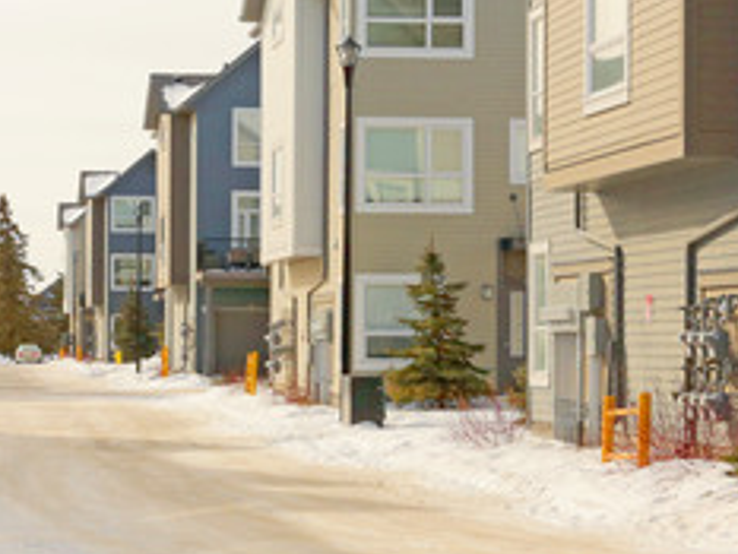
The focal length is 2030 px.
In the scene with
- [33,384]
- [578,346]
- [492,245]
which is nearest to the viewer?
[578,346]

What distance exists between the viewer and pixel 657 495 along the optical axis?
782 inches

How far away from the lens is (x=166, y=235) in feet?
236

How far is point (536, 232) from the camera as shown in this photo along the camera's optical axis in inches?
1228

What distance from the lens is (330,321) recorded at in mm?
46556

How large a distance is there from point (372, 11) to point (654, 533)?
26587 millimetres

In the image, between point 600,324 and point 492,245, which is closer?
point 600,324

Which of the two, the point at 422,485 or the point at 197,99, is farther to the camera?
the point at 197,99

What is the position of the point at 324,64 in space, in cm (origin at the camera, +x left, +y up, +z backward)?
(103, 497, -4767)

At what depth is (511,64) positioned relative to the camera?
44543mm

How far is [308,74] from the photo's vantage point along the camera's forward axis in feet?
157

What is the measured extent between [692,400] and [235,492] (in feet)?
16.7

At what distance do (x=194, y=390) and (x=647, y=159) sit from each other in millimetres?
35775

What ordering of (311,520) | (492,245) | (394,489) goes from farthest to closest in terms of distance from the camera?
(492,245) → (394,489) → (311,520)

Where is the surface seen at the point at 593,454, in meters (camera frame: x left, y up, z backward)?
(-2.69, -2.13, -25.26)

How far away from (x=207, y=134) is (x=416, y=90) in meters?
24.0

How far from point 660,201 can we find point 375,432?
27.8 ft

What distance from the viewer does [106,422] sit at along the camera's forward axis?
3859 centimetres

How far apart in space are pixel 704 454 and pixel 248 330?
4720 centimetres

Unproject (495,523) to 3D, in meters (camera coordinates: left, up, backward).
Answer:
(-1.17, -2.31, -19.47)

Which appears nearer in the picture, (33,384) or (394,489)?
(394,489)

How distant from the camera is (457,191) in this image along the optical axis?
4454 cm

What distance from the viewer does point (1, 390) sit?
2293 inches
